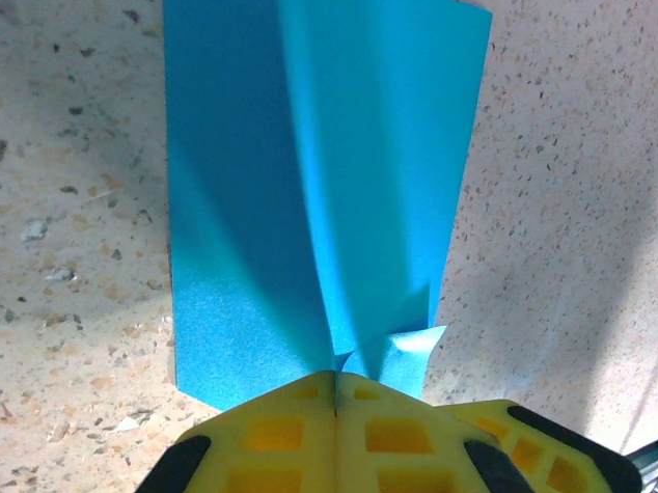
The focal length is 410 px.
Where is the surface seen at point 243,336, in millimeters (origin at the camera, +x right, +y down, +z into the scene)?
(-25, 26, 118)

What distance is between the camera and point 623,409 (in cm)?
34.8

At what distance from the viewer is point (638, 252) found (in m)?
0.246

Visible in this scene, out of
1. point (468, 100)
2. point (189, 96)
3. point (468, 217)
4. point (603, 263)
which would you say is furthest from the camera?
point (603, 263)

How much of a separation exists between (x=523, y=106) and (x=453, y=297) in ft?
0.250

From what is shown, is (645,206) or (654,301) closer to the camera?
(645,206)

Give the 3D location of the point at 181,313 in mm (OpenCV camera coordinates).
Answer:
(-38, 18, 105)

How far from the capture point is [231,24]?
0.087 meters

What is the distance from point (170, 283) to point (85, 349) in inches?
0.96

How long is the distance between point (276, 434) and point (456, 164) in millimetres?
104

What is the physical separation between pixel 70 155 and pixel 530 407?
0.266 meters

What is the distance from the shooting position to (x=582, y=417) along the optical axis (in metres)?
0.300

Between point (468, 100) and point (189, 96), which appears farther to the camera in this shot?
point (468, 100)

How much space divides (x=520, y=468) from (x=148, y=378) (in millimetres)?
118

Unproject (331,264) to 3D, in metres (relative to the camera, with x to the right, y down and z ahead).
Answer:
(0.001, 0.005, 0.125)

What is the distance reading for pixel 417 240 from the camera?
14.1cm

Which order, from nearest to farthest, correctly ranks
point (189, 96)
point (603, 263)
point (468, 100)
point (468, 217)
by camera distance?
point (189, 96) < point (468, 100) < point (468, 217) < point (603, 263)

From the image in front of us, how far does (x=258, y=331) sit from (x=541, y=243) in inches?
5.39

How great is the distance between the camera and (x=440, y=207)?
14.1 cm

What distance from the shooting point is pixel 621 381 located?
0.317 m

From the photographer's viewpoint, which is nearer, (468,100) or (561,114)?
(468,100)

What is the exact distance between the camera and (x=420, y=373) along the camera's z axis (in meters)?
0.168

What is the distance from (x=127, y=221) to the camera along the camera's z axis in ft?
0.297
